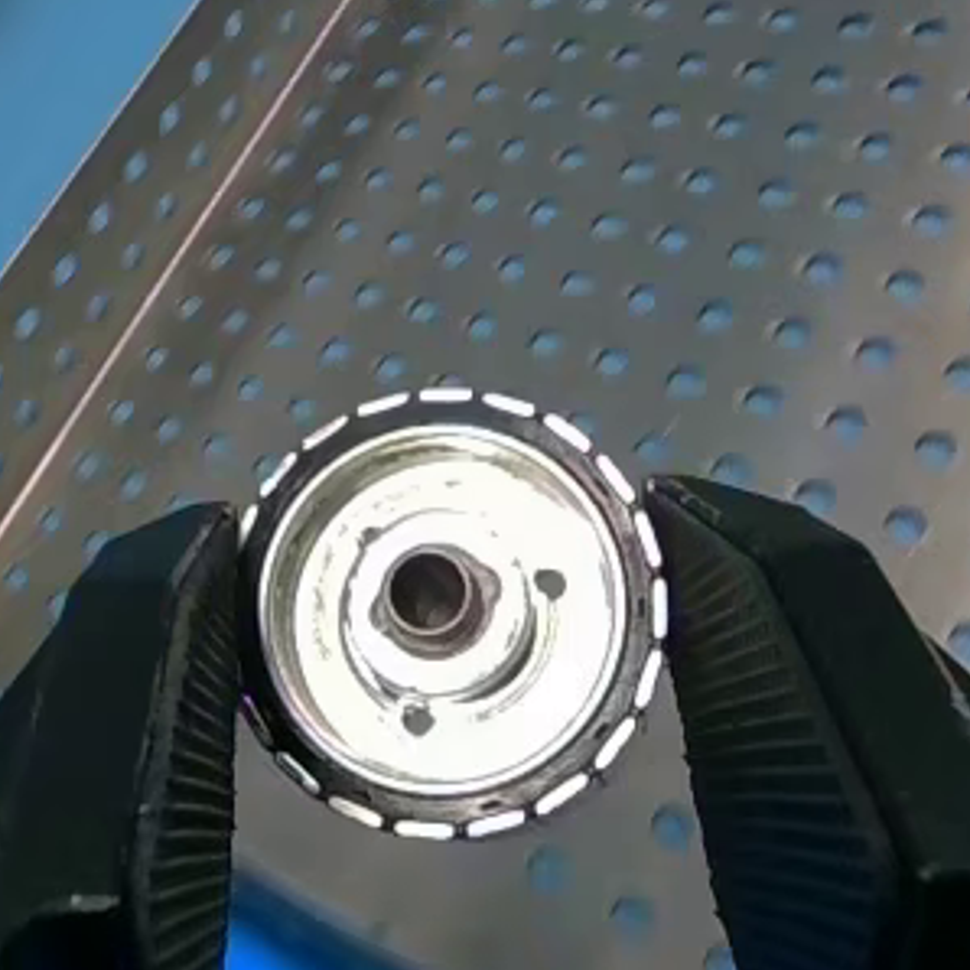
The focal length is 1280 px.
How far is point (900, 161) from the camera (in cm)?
25.9
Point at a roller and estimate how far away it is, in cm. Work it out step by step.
Pixel: (447, 607)
Edges: (454, 388), (454, 834)
Apparent size = 834 - 388 = 446 px
Actual size ≈ 3.6 cm
Distance from the camera = focal length * actual size / apparent size = 1280 * 3.6 / 446 = 10.3 cm
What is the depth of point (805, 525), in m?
0.089
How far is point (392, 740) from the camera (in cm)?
10.1
